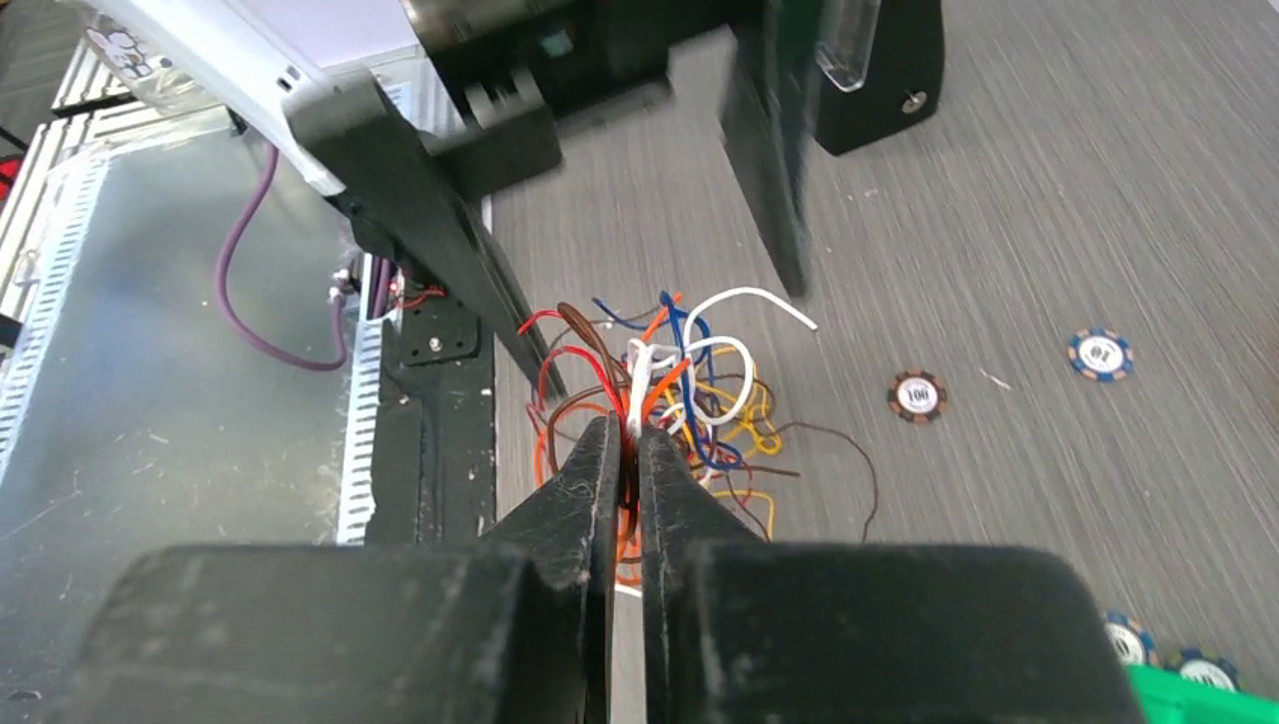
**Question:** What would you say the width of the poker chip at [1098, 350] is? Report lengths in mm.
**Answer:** ~41 mm

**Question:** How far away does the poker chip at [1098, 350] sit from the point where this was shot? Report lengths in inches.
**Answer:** ~18.0 in

